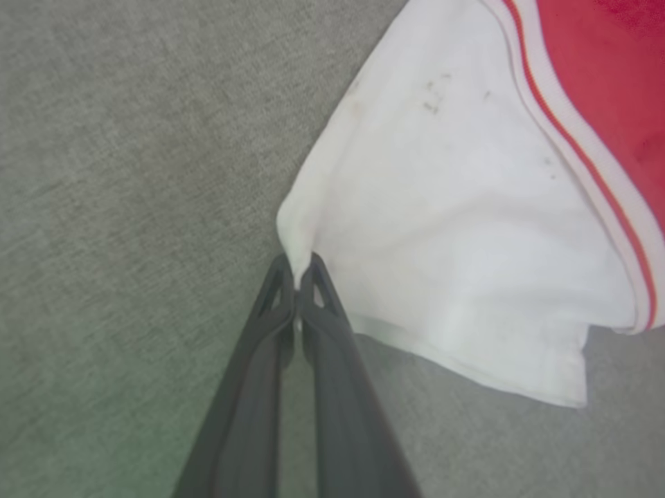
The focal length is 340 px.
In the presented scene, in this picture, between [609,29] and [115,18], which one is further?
[609,29]

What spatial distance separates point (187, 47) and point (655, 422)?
0.708ft

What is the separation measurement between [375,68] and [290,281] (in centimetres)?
7.5

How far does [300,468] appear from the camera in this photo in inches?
3.91

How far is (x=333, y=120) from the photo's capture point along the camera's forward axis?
106 mm

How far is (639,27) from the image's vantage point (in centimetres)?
13.6

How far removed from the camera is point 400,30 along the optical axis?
11.2cm

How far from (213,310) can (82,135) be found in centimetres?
6.4

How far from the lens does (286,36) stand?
0.106 metres

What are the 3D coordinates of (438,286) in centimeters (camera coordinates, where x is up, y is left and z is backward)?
(-1.2, -3.4, -11.1)

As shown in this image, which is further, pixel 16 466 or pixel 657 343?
pixel 657 343

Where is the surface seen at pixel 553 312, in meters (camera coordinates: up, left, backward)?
(-0.022, -0.077, -0.122)

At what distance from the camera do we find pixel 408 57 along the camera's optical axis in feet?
0.373

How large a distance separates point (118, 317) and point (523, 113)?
0.149 m

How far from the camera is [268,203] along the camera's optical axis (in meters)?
0.101

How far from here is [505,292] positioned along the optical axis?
0.116 meters

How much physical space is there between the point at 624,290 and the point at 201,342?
0.146 meters

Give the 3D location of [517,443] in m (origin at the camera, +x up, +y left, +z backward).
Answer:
(-0.067, -0.063, -0.119)

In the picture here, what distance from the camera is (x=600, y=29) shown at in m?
0.132

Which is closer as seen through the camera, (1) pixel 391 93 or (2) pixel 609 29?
(1) pixel 391 93

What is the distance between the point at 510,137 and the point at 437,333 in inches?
2.90
